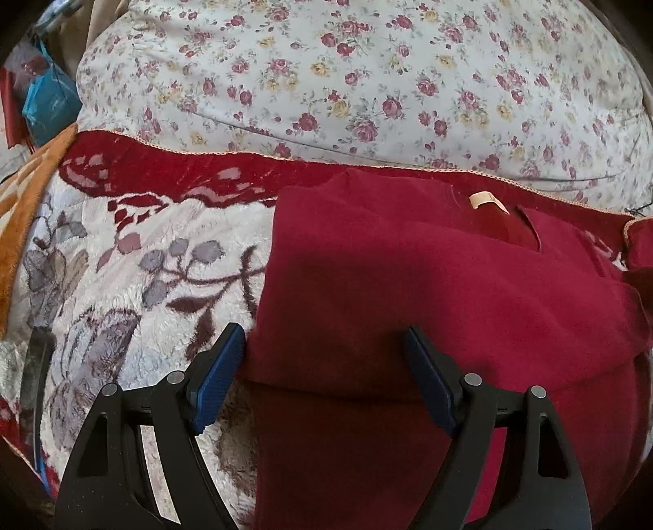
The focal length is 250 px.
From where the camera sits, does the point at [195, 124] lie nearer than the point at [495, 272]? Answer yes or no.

No.

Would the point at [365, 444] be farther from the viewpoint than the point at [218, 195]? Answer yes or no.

No.

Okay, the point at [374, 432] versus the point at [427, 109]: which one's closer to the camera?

The point at [374, 432].

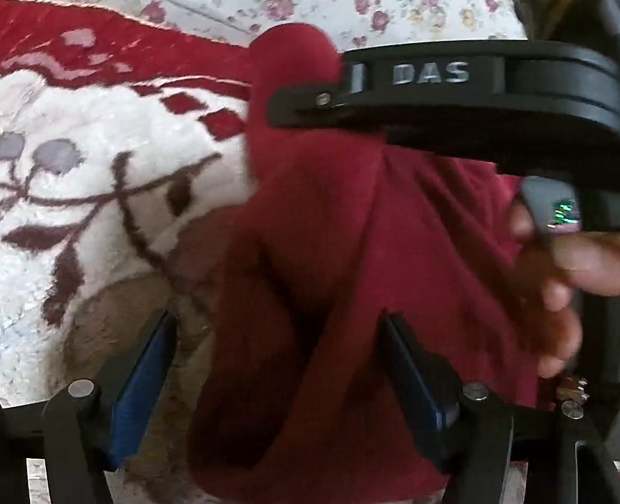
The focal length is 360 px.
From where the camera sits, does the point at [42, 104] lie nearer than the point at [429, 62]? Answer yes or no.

No.

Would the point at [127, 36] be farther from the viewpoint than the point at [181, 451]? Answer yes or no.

Yes.

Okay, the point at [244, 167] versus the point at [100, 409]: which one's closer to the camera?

The point at [100, 409].

